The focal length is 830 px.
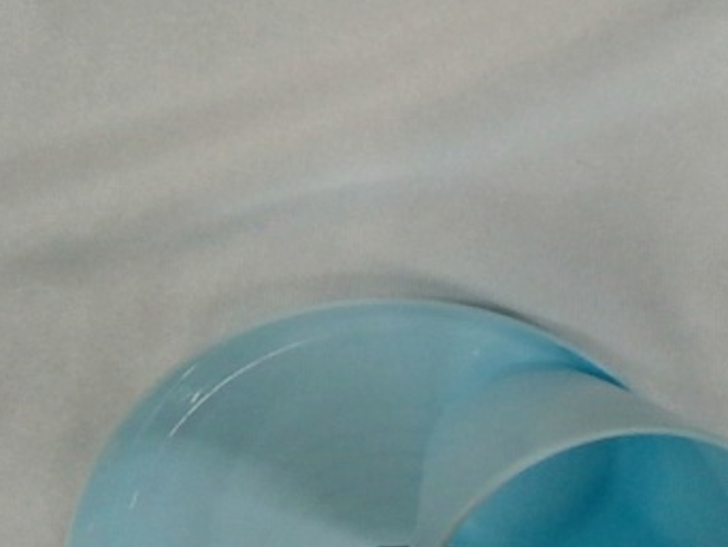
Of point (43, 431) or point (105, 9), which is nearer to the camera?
point (105, 9)

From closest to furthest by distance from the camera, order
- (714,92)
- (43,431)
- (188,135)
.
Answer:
(714,92) < (188,135) < (43,431)

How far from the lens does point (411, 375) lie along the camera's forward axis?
21.5 cm

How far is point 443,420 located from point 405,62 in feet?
0.295

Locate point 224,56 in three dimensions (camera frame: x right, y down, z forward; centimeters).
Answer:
(-3.3, -5.3, 21.0)

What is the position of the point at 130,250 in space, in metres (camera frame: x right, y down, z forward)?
(-0.060, -0.006, 0.224)

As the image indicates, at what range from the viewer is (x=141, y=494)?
0.234m

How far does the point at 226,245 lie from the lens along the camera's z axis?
220 millimetres

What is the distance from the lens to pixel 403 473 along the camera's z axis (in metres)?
0.220

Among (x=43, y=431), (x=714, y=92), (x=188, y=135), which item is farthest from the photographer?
(x=43, y=431)

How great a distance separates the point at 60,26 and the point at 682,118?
153 mm

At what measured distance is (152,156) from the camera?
21.8cm

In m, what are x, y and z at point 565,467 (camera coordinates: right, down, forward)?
(0.054, 0.052, 0.214)

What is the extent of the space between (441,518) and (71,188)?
132mm

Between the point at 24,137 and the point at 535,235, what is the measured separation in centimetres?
13.1

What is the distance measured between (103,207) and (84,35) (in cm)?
4.2

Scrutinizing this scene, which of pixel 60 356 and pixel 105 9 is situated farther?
pixel 60 356

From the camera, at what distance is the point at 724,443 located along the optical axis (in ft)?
0.526

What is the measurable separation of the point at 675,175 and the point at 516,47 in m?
0.050

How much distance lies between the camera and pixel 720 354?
0.205m

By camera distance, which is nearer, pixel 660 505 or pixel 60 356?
pixel 660 505

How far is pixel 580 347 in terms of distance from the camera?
210 millimetres

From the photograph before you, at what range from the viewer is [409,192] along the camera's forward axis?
210 millimetres
